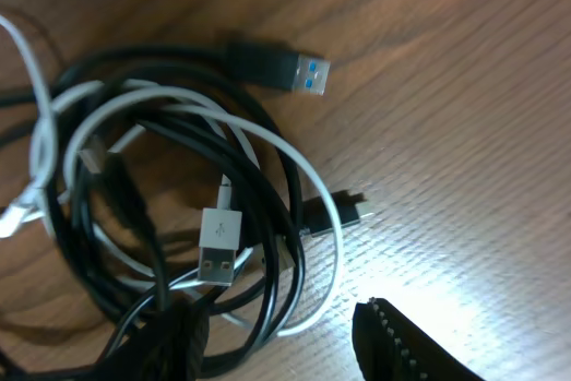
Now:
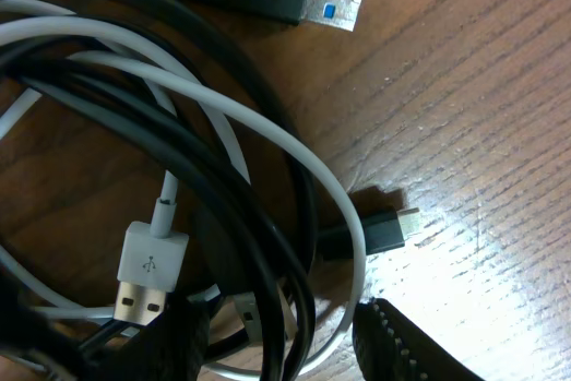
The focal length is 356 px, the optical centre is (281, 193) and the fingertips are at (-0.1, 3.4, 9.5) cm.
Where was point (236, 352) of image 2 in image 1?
[251, 302]
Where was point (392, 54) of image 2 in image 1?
[349, 108]
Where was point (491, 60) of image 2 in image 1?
[409, 111]
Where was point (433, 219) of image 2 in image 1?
[381, 210]
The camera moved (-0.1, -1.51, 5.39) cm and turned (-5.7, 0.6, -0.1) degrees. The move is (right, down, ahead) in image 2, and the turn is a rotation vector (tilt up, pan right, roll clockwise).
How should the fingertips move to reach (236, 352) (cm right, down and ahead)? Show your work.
In image 1: (251, 302)
Lens distortion: small
Without the rotation = (251, 302) rotated by (5.7, -0.6, 0.1) degrees = (248, 264)
Disparity in y = 264 - 352 = -88 px
Pixels from centre = 264 - 193 = 71 px
Depth = (focal length * move down - pixels from centre * move ahead) / disparity = (356 * (-1.51) - 71 * 5.39) / (-88) = (-537.56 - 382.69) / (-88) = -920.25 / (-88) = 10.5 cm
Right of the camera = (x - centre x) * depth / focal length = (236 - 281) * 10.5 / 356 = -1.3 cm
Down from the camera = (y - centre y) * depth / focal length = (352 - 193) * 10.5 / 356 = 4.7 cm
Offset = (right, down, depth) - fingertips = (-1.3, 4.7, 10.5) - (-0.1, 3.4, 9.5) = (-1.2, 1.3, 1.0) cm
Would closing now pinch that exact spot? maybe
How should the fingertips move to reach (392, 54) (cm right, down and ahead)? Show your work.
In image 1: (349, 108)
Lens distortion: small
Without the rotation = (349, 108) rotated by (5.7, -0.6, 0.1) degrees = (347, 70)
Disparity in x = 347 - 392 = -45 px
Pixels from centre = 347 - 281 = 66 px
Depth = (focal length * move right - pixels from centre * move ahead) / disparity = (356 * (-0.1) - 66 * 5.39) / (-45) = (-35.6 - 355.74) / (-45) = -391.34 / (-45) = 8.7 cm
Right of the camera = (x - centre x) * depth / focal length = (392 - 281) * 8.7 / 356 = 2.7 cm
Down from the camera = (y - centre y) * depth / focal length = (54 - 193) * 8.7 / 356 = -3.4 cm
Offset = (right, down, depth) - fingertips = (2.7, -3.4, 8.7) - (-0.1, 3.4, 9.5) = (2.8, -6.8, -0.8) cm
Would closing now pinch that exact spot? no
